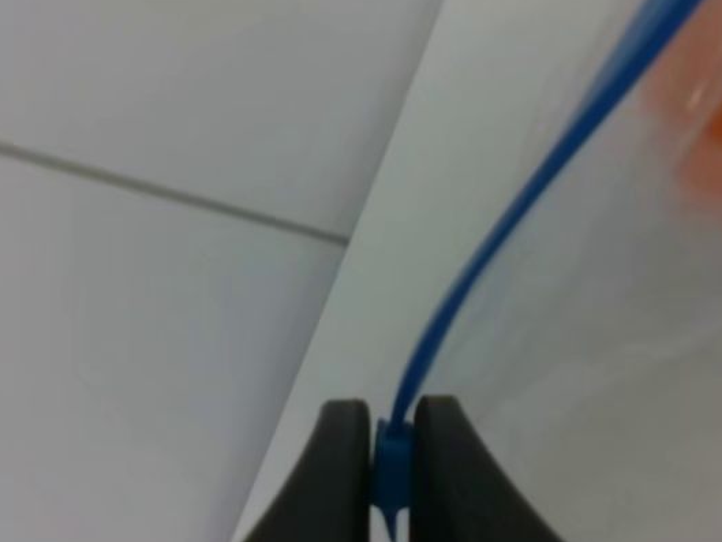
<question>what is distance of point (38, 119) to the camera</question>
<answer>About 42.2 cm</answer>
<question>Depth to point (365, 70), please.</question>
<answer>About 46.7 cm</answer>
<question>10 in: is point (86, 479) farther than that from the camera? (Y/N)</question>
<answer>Y</answer>
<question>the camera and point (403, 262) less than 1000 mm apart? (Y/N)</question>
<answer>Y</answer>
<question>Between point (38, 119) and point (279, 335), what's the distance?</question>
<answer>About 17.9 cm</answer>
